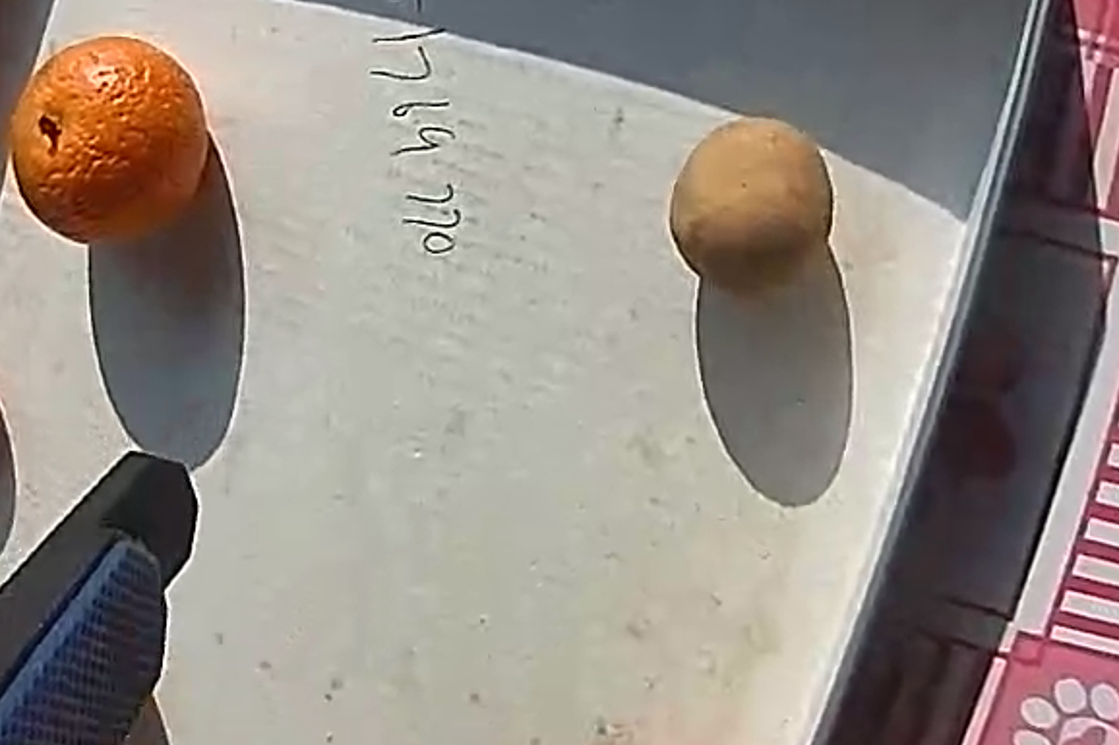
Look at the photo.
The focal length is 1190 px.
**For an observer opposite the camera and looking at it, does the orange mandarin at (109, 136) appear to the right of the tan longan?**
yes

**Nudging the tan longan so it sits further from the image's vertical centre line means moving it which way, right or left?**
right

